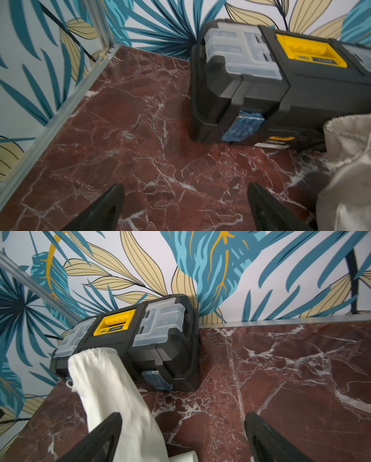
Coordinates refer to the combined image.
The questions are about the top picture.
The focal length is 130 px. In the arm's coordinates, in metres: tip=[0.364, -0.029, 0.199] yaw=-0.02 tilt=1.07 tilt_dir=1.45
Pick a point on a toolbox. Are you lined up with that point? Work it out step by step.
Toolbox: pixel (310, 90)
Where the gripper would land if it went straight down: (166, 200)
Gap right in the picture ≈ 0.180 m
Gap up in the picture ≈ 0.119 m
Picture right, in the arm's axes = (cos(yaw), sin(yaw)) = (cos(-0.02), sin(-0.02)) = (1.000, -0.020)
Picture up, in the arm's axes = (-sin(yaw), cos(yaw)) = (0.020, 1.000)
Move = gap right * picture right + gap up * picture up = 0.180 * (1.000, -0.020) + 0.119 * (0.020, 1.000) = (0.182, 0.115) m
Target = tip + move = (0.364, -0.029) + (0.182, 0.115) = (0.546, 0.086) m
Distance to move = sqrt(0.182^2 + 0.115^2) = 0.215 m
Lined up (within 0.02 m)? 0.215 >= 0.02, so no
